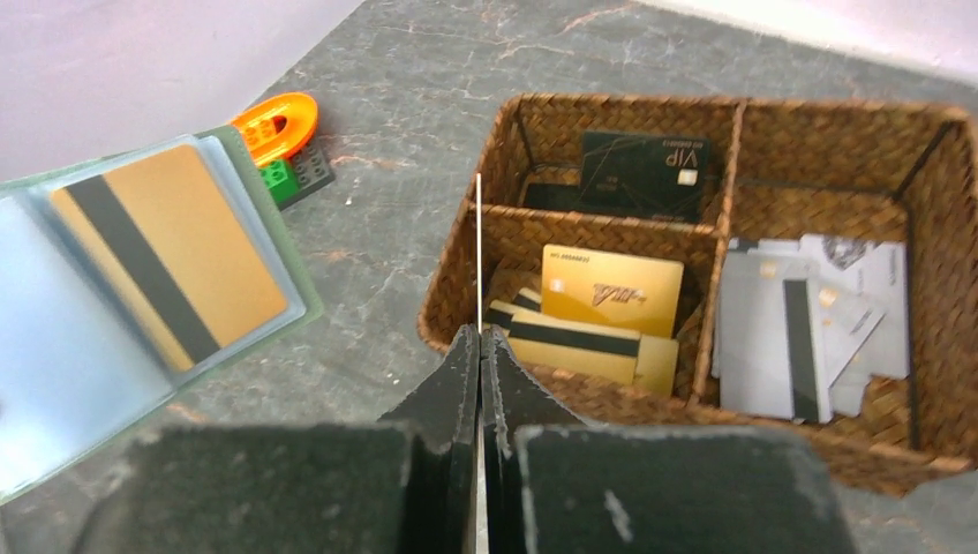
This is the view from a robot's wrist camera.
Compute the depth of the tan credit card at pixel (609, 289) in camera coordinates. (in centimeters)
Roughly 31.4 centimeters from the viewpoint.
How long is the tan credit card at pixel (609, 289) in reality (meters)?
around 0.085 meters
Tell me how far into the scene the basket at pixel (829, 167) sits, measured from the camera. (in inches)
The camera is 12.5 inches from the basket at pixel (829, 167).
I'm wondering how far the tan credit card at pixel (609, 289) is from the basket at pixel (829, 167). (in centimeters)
About 16.2 centimeters apart.
